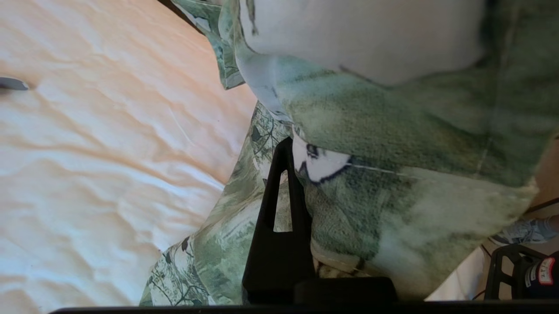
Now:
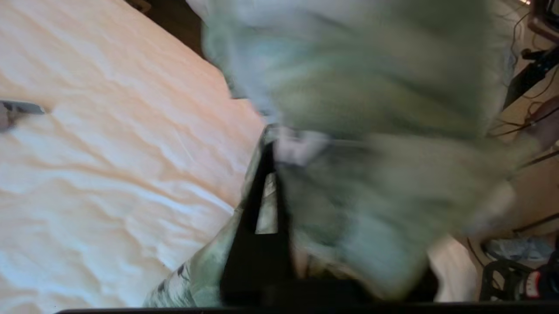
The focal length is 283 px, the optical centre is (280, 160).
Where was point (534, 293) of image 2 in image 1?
[548, 280]
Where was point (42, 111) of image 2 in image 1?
[25, 87]
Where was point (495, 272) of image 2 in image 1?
[504, 257]
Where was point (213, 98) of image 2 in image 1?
[210, 74]
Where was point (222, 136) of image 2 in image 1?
[219, 115]
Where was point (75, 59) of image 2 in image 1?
[61, 31]
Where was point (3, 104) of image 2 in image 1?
out of view
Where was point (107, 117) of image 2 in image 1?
[97, 94]
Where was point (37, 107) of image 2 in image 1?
[20, 83]
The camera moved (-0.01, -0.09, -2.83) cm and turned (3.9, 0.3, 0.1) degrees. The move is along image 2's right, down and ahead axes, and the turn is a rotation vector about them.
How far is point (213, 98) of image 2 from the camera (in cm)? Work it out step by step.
Match in image 1: (210, 74)
Lens distortion: small
With the camera's turn undone = (210, 74) rotated by (-3.9, -0.3, -0.1) degrees = (210, 95)
Shift in x = 210 - 213 = -3 px, too small to triangulate
Estimated depth ~ 59.0 cm
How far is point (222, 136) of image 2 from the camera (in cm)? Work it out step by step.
Match in image 1: (219, 115)
Lens distortion: small
With the camera's turn undone = (219, 115) rotated by (-3.9, -0.3, -0.1) degrees = (218, 135)
Shift in x = 218 - 222 = -4 px, too small to triangulate
Estimated depth ~ 53.9 cm
